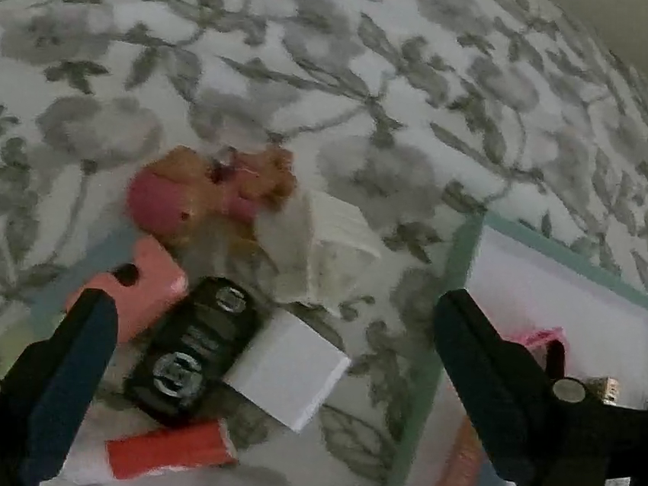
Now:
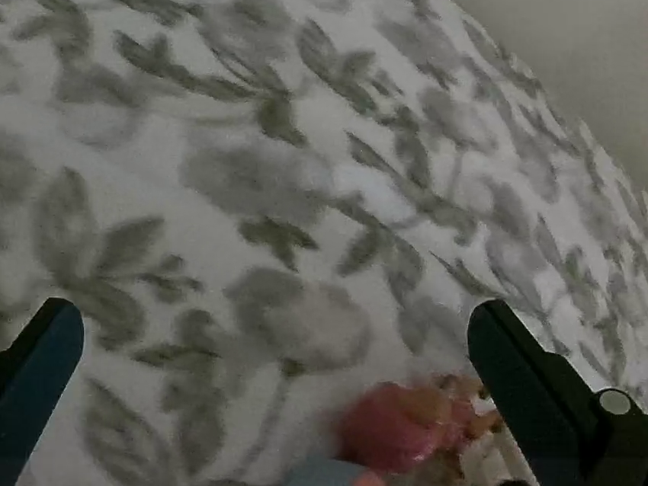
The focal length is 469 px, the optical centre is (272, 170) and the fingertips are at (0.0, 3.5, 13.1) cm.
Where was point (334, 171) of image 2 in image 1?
[114, 11]
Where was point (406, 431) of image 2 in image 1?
[161, 190]
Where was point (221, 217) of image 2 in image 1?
[32, 70]
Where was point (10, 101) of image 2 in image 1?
out of view
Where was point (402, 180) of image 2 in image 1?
[187, 6]
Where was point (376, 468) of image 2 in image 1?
[154, 233]
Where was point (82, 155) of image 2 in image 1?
out of view
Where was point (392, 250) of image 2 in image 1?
[171, 59]
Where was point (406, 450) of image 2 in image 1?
[168, 209]
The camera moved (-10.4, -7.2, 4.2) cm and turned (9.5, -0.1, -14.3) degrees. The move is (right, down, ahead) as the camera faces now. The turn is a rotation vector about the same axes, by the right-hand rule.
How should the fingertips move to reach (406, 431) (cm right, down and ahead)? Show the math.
Same point in image 1: (161, 190)
Lens distortion: too large to triangulate
Estimated depth ≈ 15.2 cm
Right of the camera ≈ 5.0 cm
Down from the camera ≈ 9.8 cm
Offset = (right, down, depth) − fingertips = (5.0, 9.8, 15.2) − (0.0, 3.5, 13.1) = (5.0, 6.3, 2.1) cm
Between the fingers? no
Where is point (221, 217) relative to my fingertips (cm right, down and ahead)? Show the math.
Same point in image 1: (32, 70)
Lens distortion: too large to triangulate
Estimated depth ≈ 21.0 cm
Right of the camera = (x − centre x) × depth / focal length = (221 − 272) × 21.0 / 469 = -2.3 cm
Down from the camera = (y − centre y) × depth / focal length = (217 − 170) × 21.0 / 469 = 2.1 cm
Offset = (right, down, depth) − fingertips = (-2.3, 2.1, 21.0) − (0.0, 3.5, 13.1) = (-2.3, -1.4, 7.9) cm
Between the fingers? no
